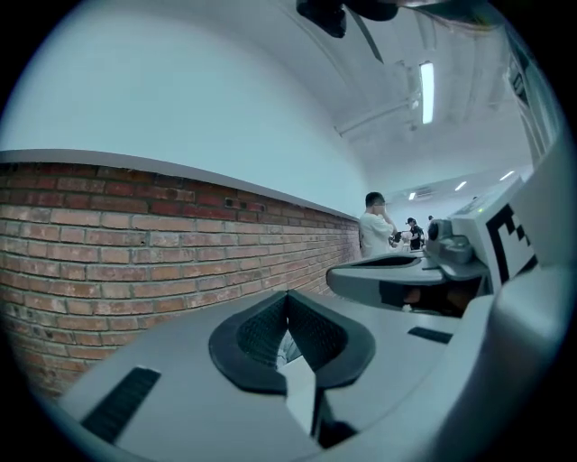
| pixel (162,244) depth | 37.3 cm |
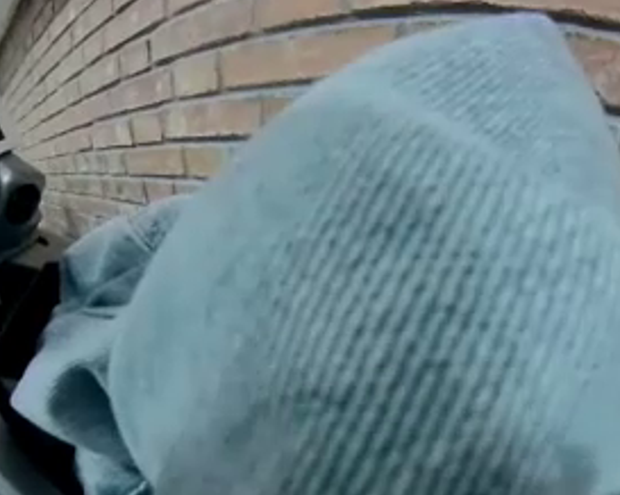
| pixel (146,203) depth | 68.8 cm |
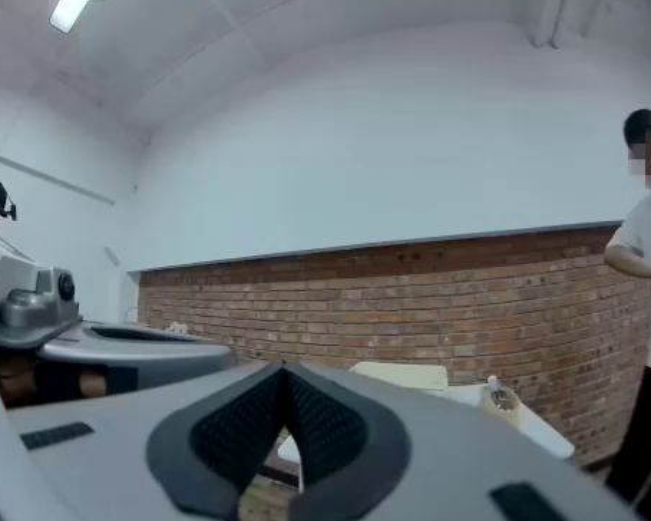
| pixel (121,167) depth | 157.4 cm |
